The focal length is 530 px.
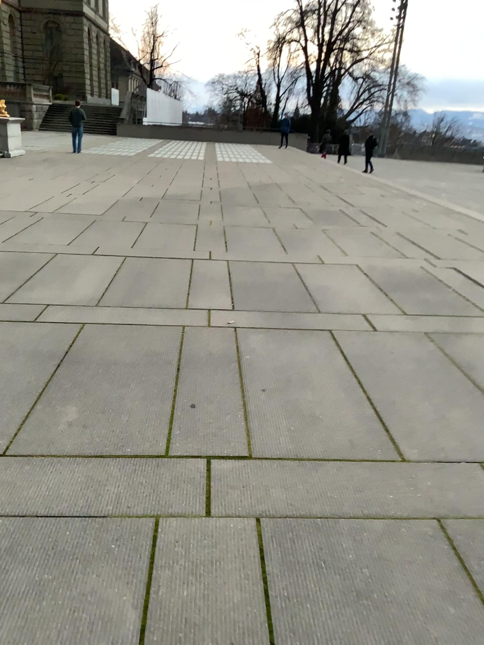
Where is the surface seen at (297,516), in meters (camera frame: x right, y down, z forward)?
(0.23, 0.81, 2.15)

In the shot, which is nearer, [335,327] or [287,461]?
[287,461]

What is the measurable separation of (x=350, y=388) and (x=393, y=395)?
0.82 feet

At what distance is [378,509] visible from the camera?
2211 mm

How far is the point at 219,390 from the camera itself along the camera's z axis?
3.09 m

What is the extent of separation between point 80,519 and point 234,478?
0.66 meters

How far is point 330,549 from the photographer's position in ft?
6.52

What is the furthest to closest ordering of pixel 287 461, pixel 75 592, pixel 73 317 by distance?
1. pixel 73 317
2. pixel 287 461
3. pixel 75 592

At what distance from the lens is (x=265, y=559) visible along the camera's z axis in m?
1.93

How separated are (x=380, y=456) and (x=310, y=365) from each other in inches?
39.0

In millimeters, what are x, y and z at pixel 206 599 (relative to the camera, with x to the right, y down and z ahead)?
(-113, 933, 1753)

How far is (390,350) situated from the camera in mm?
3766

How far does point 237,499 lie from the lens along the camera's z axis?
223 centimetres

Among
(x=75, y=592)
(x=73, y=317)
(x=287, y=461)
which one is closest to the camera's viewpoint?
(x=75, y=592)

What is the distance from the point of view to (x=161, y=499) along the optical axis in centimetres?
220

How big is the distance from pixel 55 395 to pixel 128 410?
0.45 m

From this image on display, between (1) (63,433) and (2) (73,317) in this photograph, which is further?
(2) (73,317)

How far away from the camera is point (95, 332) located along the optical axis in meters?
3.80

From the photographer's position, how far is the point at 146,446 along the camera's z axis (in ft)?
8.36

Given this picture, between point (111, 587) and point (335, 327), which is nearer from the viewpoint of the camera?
point (111, 587)

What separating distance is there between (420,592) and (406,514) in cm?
39

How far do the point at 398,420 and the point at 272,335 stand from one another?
4.20 feet

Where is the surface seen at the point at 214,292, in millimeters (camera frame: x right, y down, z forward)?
(-237, -205, 4730)
